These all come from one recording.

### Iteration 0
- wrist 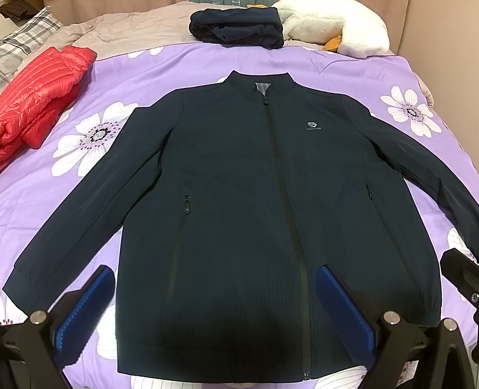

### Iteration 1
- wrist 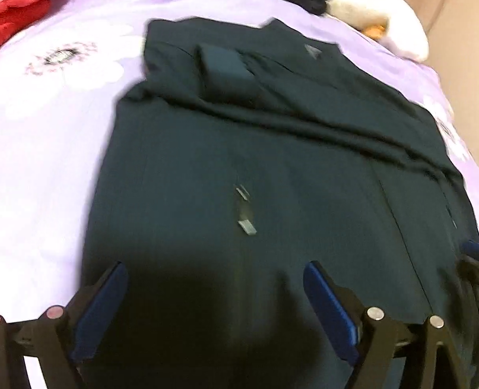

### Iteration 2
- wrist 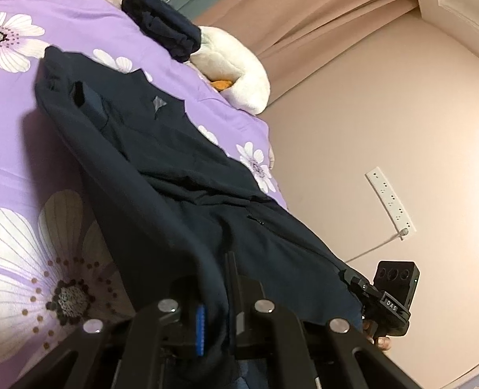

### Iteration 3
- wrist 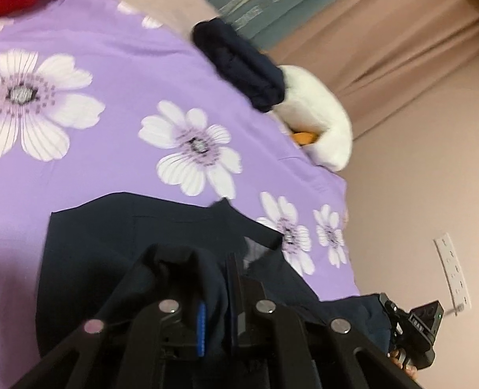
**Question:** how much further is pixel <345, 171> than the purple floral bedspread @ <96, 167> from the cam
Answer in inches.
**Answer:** 51.6 inches

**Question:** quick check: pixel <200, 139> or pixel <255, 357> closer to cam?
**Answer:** pixel <255, 357>

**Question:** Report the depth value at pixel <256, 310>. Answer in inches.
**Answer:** 3.0 inches

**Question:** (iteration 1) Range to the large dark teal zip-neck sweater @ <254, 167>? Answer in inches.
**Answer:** 7.4 inches

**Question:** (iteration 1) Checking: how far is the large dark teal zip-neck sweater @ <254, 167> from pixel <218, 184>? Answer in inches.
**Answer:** 1.4 inches

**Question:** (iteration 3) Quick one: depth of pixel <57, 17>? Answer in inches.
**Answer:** 11.5 inches

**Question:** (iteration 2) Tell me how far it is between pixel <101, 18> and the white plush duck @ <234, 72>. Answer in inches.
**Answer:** 22.0 inches

